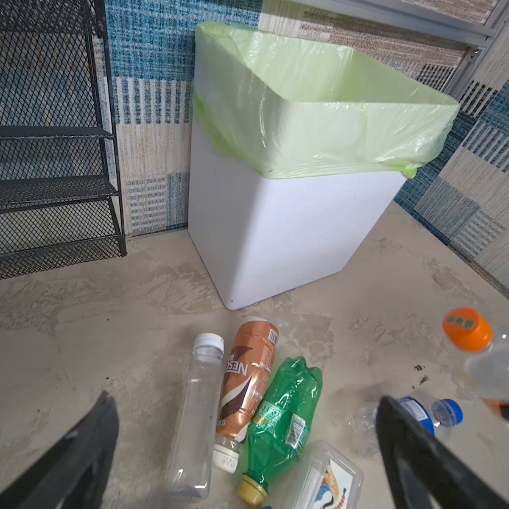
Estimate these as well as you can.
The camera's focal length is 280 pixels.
Suppose a detector swapped the horizontal pixel positions of the green bottle at (281, 425) and the blue cap at (453, 405), with x growing rightward. Would the x-value it gives the blue cap at (453, 405) be too small or too large?
Options: too small | too large
Answer: too small
Relative to the gripper in the camera image, which side does the green bottle at (281, 425) leave unoccupied, left or right?
Options: right | left
Answer: left
The blue cap at (453, 405) would vanish from the frame earliest under a pan in which direction, left or right?
Options: left | right
Answer: left
